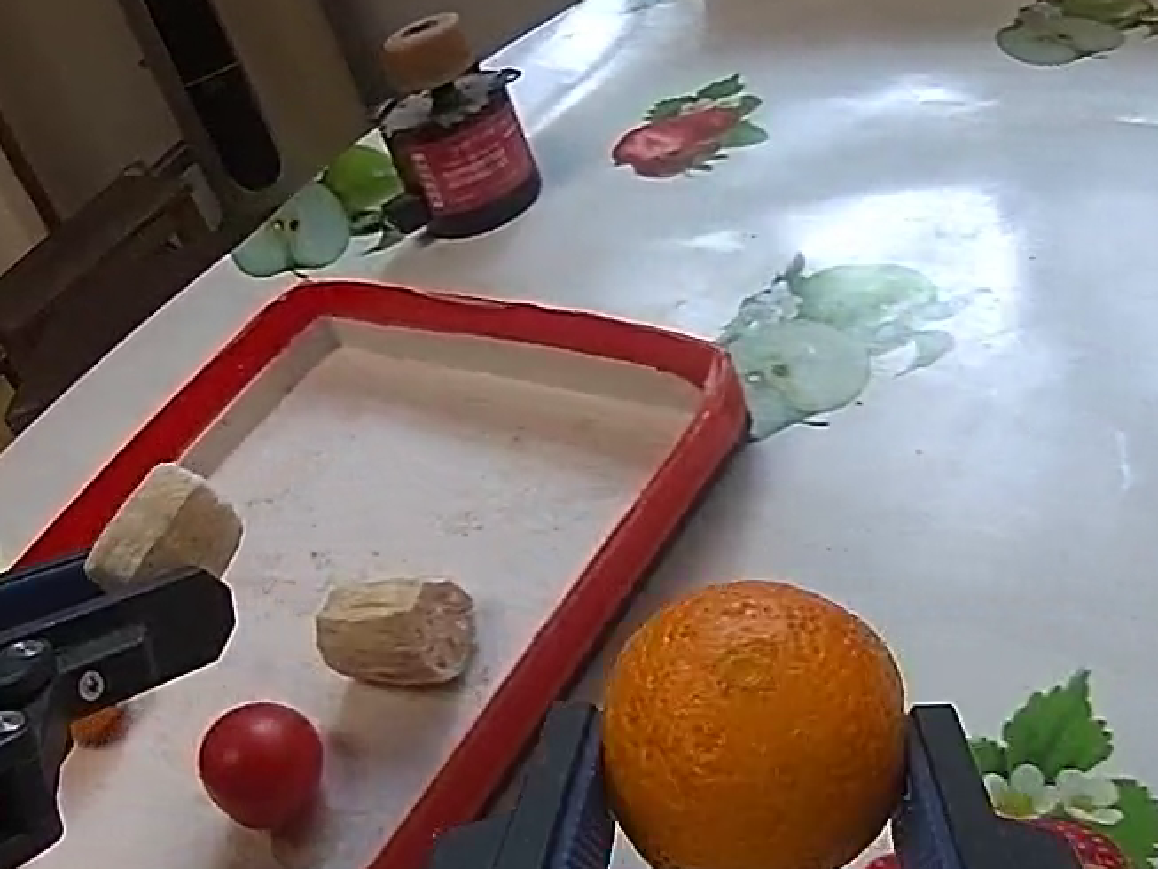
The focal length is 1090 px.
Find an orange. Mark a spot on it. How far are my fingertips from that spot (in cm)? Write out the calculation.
Where the fingertips would meet: pixel (753, 754), depth ~ 12.9 cm
Orange: pixel (751, 717), depth ~ 10.4 cm
Forward = object depth - fingertip depth = 10.4 - 12.9 = -2.5 cm
Right of the fingertips ~ 0.0 cm
Down from the fingertips ~ -1.1 cm
Total distance = sqrt(forward**2 + right**2 + down**2) = sqrt((-2.5)**2 + 0.0**2 + (-1.1)**2) = 2.7 cm
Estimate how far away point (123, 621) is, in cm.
17.3
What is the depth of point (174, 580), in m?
0.185
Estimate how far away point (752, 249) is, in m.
0.393
